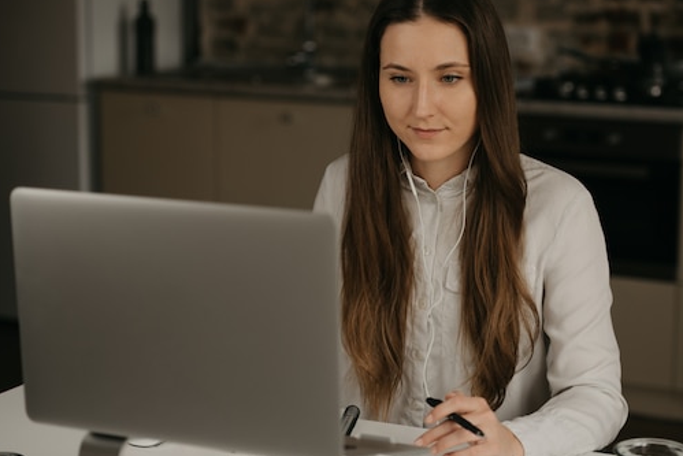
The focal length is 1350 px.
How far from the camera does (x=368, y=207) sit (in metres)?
2.18

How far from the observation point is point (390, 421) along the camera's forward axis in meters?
2.19

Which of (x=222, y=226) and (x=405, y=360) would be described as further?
(x=405, y=360)

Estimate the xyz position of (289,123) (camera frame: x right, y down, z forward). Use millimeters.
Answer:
(-172, -345, 4473)

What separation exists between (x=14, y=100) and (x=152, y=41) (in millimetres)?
538

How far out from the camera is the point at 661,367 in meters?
4.01

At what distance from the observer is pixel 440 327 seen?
2.16m

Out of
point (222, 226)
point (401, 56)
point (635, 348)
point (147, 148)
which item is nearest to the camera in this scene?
point (222, 226)

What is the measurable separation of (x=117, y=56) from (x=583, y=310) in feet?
10.4

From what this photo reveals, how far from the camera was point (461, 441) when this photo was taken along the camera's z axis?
1.68m

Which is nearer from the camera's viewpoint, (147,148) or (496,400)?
(496,400)

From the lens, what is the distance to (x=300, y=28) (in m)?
5.12

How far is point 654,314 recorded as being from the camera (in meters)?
4.00

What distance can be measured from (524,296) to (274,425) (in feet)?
2.46

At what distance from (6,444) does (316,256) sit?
733 millimetres

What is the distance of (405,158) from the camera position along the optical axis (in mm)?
2222

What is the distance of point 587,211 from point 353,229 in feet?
1.23

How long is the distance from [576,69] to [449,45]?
2.67 metres

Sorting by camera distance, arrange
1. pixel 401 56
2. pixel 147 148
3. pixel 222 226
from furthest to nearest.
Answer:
pixel 147 148 > pixel 401 56 > pixel 222 226

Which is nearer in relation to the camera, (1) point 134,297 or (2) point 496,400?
(1) point 134,297

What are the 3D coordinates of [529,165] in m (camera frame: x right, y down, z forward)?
(0.31, -0.10, 2.21)

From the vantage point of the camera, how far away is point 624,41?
4545 mm

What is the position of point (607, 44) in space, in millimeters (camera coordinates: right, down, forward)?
(903, -624, 4580)
